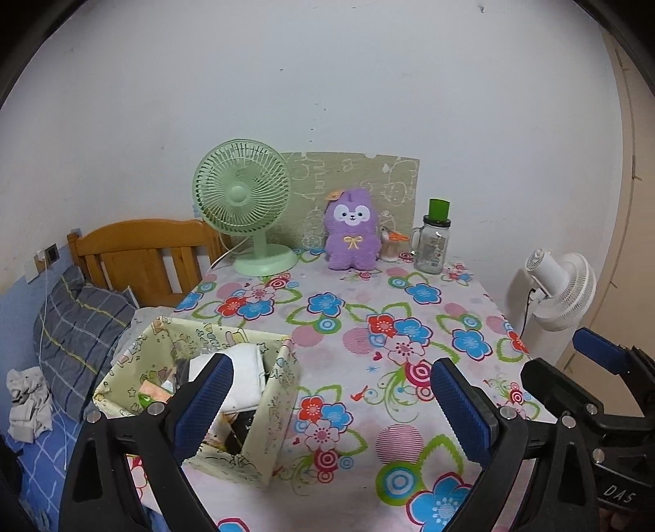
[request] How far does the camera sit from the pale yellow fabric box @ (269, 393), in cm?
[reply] around 20.6 cm
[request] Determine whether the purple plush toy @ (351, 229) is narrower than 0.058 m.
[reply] no
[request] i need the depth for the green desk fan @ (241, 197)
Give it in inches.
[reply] around 18.0 in
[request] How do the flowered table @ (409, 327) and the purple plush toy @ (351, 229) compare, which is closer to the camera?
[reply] the flowered table
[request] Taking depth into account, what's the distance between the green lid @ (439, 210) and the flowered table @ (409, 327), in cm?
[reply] around 30.3 cm
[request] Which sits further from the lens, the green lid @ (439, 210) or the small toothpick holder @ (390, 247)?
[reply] the small toothpick holder
